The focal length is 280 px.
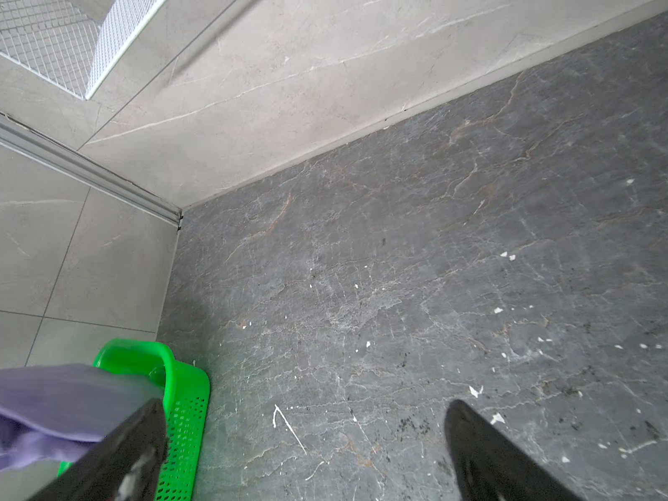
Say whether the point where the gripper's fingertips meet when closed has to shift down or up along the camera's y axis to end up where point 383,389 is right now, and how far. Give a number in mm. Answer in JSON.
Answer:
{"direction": "down", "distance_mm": 92}

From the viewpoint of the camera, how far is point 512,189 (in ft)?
1.05

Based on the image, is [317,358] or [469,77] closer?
[317,358]

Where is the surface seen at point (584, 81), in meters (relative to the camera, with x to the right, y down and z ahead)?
(0.257, -0.164, 0.320)

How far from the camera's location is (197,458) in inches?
15.84

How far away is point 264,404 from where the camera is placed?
14.96 inches

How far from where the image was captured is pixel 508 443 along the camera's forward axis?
0.07m

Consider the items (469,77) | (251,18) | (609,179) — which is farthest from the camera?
(469,77)

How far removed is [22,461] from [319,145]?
539 mm

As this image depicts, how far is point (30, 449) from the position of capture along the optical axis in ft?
0.89

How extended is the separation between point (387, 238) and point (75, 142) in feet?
1.99

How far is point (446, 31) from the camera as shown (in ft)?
1.14

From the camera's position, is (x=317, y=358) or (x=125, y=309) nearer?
(x=317, y=358)

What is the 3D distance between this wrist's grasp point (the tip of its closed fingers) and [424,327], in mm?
247

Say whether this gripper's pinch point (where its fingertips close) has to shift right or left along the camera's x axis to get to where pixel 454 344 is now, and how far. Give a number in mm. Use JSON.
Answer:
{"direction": "right", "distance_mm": 130}

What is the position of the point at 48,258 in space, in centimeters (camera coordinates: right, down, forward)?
(-54.4, 1.4, 48.0)

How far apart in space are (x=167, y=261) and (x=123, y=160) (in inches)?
8.97

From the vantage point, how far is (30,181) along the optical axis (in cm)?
47.2

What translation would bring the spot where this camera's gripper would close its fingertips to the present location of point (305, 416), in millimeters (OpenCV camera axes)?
(-27, 142, 252)

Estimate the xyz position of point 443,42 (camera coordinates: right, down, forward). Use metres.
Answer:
(0.130, -0.238, 0.359)

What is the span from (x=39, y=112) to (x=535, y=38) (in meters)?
0.74

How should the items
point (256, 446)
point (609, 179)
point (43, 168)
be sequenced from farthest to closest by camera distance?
point (43, 168) > point (256, 446) > point (609, 179)

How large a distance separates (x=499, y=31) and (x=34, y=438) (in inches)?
26.75

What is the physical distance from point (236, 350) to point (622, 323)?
0.44 meters

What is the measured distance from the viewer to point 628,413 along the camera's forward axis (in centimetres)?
23.1

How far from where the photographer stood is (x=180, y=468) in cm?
36.5

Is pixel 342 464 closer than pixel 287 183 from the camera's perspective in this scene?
Yes
